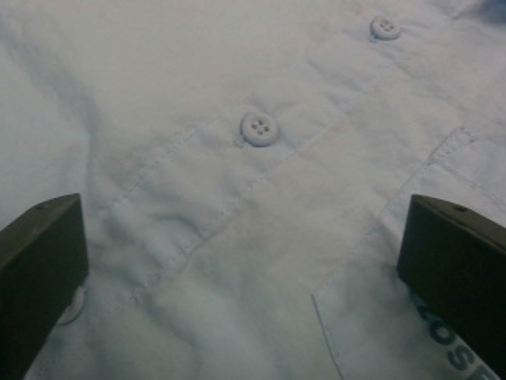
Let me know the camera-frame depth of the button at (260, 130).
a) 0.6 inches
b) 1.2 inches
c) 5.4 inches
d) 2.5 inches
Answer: c
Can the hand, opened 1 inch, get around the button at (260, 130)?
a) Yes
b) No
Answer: a
